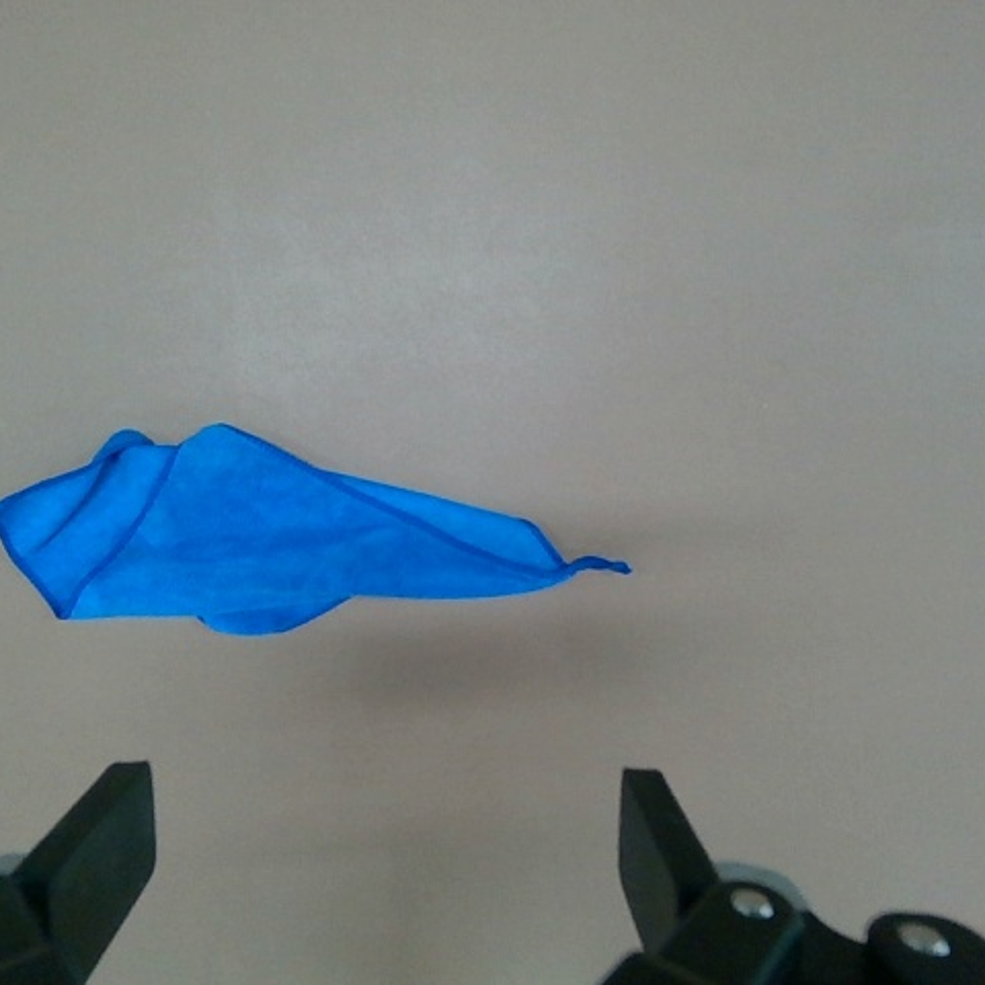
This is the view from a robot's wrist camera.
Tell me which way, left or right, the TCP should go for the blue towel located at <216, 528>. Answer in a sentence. To reach the blue towel located at <216, 528>, the hand has to go left.
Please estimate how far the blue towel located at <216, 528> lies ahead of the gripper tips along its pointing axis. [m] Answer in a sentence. In the gripper's forward direction, the gap from the tips to the blue towel located at <216, 528> measures 0.376 m.
